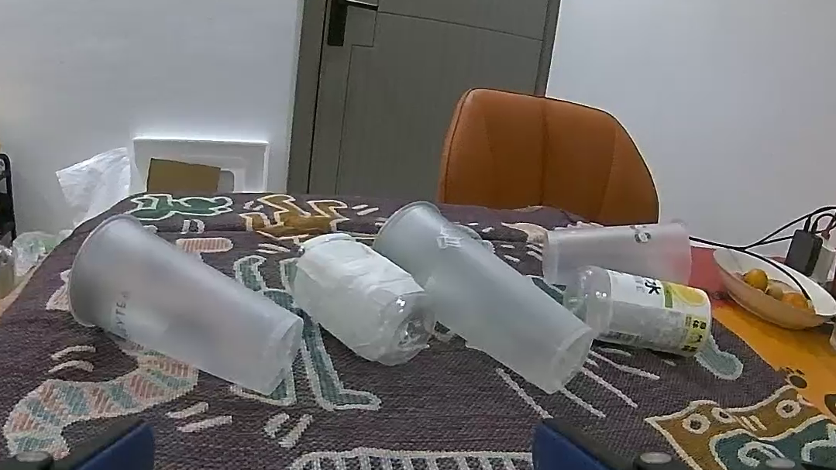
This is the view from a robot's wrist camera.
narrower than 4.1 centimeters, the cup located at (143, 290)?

No.

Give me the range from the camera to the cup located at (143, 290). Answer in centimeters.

35.9 centimeters.

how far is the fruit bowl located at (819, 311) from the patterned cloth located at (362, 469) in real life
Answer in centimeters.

They're about 68.1 centimeters apart.

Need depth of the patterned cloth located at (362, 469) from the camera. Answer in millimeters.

It's roughly 310 millimeters from the lens.

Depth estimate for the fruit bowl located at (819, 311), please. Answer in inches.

It's roughly 22.9 inches from the lens.

